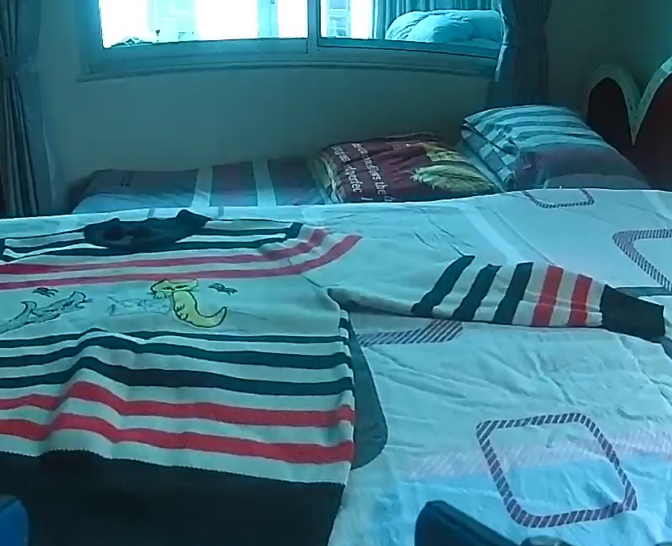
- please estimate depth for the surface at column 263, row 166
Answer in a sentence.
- The distance between the lens and the surface at column 263, row 166 is 213.1 centimetres.
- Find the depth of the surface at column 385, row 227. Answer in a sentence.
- The surface at column 385, row 227 is at a depth of 77.6 centimetres.
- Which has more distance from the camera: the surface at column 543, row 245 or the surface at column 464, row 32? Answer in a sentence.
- Ranking the surface at column 464, row 32 and the surface at column 543, row 245 by depth, the farther comes out as the surface at column 464, row 32.
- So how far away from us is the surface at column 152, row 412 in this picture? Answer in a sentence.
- Relative to the camera, the surface at column 152, row 412 sits at a depth of 42.1 centimetres.
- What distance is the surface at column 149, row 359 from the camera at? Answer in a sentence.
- Relative to the camera, the surface at column 149, row 359 sits at a depth of 47.6 centimetres.
